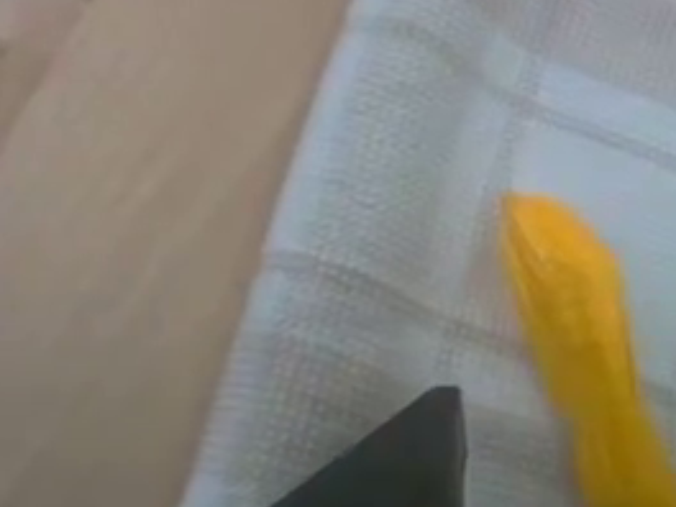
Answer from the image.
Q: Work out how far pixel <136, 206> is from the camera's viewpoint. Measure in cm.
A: 13.0 centimetres.
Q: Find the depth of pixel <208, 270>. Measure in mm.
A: 127 millimetres.
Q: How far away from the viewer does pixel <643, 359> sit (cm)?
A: 12.4 centimetres.
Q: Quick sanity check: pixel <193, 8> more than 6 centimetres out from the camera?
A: Yes.
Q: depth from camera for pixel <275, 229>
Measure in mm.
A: 120 millimetres.
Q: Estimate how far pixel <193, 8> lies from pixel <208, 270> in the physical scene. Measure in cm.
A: 4.3 centimetres.
